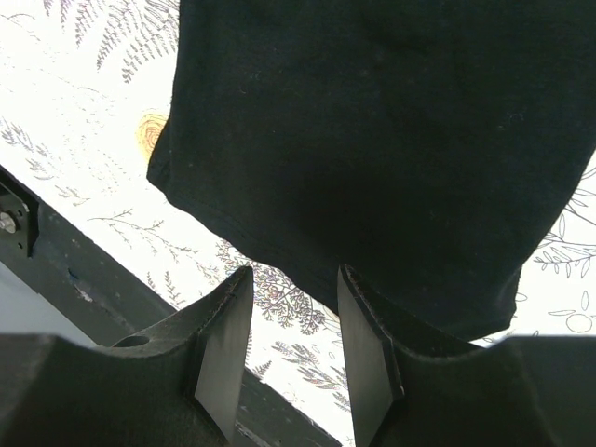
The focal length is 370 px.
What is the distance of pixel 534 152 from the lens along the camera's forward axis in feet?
0.399

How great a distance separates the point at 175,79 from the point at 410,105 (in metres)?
0.117

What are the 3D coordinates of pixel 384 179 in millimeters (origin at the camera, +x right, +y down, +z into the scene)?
(35, -20, 150)

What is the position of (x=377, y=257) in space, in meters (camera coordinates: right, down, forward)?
(0.037, 0.014, 0.169)

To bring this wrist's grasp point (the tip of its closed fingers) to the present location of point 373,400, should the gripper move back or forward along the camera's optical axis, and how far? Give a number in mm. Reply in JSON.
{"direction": "back", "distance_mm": 71}

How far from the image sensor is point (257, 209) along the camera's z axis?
0.191 meters

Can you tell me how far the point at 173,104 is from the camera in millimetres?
188

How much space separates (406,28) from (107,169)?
8.20 inches

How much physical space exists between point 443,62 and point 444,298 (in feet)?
0.310

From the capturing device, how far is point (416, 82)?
130 mm

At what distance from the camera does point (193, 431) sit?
0.236ft

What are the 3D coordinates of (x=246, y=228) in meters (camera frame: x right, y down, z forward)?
(-0.029, 0.001, 0.202)

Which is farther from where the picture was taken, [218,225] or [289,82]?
[218,225]

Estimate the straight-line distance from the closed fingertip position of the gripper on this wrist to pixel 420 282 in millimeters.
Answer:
57

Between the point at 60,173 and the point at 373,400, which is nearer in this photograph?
the point at 373,400

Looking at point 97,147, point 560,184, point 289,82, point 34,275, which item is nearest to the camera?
point 560,184

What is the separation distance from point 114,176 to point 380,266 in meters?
0.187

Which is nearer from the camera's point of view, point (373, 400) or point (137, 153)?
point (373, 400)

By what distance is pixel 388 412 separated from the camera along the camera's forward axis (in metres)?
0.066

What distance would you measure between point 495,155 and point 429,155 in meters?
0.022

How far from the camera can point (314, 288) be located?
20.0cm

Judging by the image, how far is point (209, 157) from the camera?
192 mm

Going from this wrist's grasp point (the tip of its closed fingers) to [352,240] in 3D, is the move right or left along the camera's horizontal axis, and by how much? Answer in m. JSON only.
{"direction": "right", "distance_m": 0.027}

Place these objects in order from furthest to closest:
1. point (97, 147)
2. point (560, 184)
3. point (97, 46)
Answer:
point (97, 147), point (97, 46), point (560, 184)

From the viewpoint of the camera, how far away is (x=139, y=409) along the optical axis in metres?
0.052

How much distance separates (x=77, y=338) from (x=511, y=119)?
408 millimetres

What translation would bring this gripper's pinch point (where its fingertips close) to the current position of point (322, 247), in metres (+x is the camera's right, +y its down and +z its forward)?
(0.014, -0.009, 0.034)
